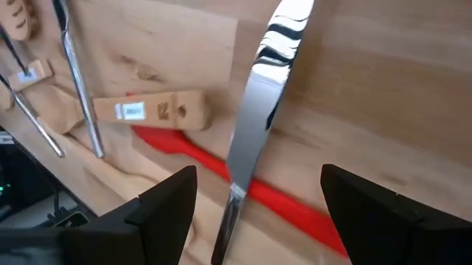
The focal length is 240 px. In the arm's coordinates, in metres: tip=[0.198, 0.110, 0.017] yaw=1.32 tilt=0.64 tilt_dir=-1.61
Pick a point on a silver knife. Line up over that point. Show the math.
Silver knife: pixel (251, 126)
Where the gripper would land: (293, 145)
Gap right in the picture ≈ -0.021 m
Gap up in the picture ≈ 0.010 m
Picture right, in the arm's axes = (cos(yaw), sin(yaw)) = (cos(1.32), sin(1.32)) = (0.248, 0.969)
Picture up, in the arm's axes = (-sin(yaw), cos(yaw)) = (-0.969, 0.248)
Move = gap right × picture right + gap up × picture up = -0.021 × (0.248, 0.969) + 0.010 × (-0.969, 0.248) = (-0.015, -0.018) m
New position = tip + move = (0.198, 0.110) + (-0.015, -0.018) = (0.183, 0.092) m
Length of the move = √((-0.015)² + (-0.018)²) = 0.023 m
Already lined up (within 0.02 m)? 0.023 ≥ 0.02, so no
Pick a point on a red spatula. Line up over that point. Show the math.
Red spatula: pixel (287, 206)
Where the gripper would land: (293, 145)
Gap right in the picture ≈ 0.002 m
Gap up in the picture ≈ -0.041 m
Picture right, in the arm's axes = (cos(yaw), sin(yaw)) = (cos(1.32), sin(1.32)) = (0.248, 0.969)
Picture up, in the arm's axes = (-sin(yaw), cos(yaw)) = (-0.969, 0.248)
Move = gap right × picture right + gap up × picture up = 0.002 × (0.248, 0.969) + (-0.041) × (-0.969, 0.248) = (0.040, -0.008) m
New position = tip + move = (0.198, 0.110) + (0.040, -0.008) = (0.238, 0.102) m
Length of the move = √(0.040² + (-0.008)²) = 0.041 m
Already lined up (within 0.02 m)? 0.041 ≥ 0.02, so no
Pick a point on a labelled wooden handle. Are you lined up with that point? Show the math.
Labelled wooden handle: pixel (154, 110)
Where the gripper would land: (293, 145)
Gap right in the picture ≈ -0.097 m
Gap up in the picture ≈ 0.003 m
Picture right, in the arm's axes = (cos(yaw), sin(yaw)) = (cos(1.32), sin(1.32)) = (0.248, 0.969)
Picture up, in the arm's axes = (-sin(yaw), cos(yaw)) = (-0.969, 0.248)
Move = gap right × picture right + gap up × picture up = -0.097 × (0.248, 0.969) + 0.003 × (-0.969, 0.248) = (-0.027, -0.093) m
New position = tip + move = (0.198, 0.110) + (-0.027, -0.093) = (0.171, 0.017) m
Length of the move = √((-0.027)² + (-0.093)²) = 0.097 m
Lined up (within 0.02 m)? 0.097 ≥ 0.02, so no
